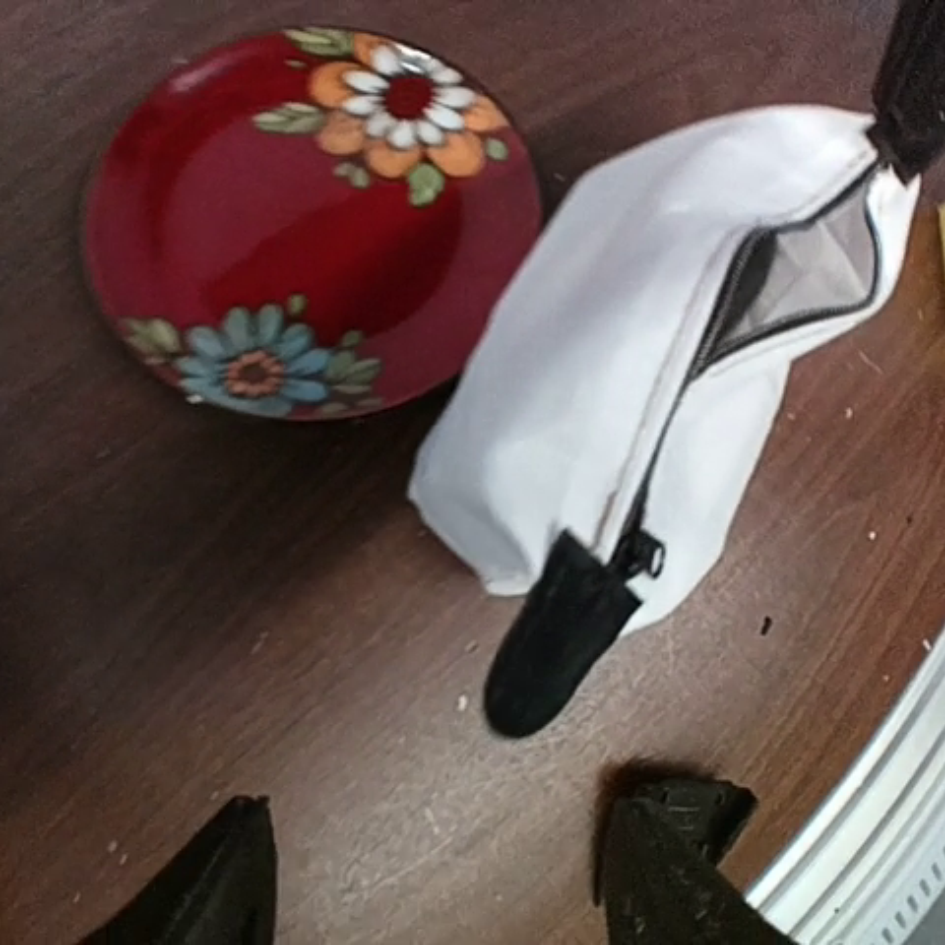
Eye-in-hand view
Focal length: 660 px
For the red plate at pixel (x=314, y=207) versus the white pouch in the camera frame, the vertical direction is up.
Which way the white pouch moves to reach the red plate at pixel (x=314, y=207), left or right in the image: left.
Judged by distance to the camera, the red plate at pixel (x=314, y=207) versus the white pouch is farther.
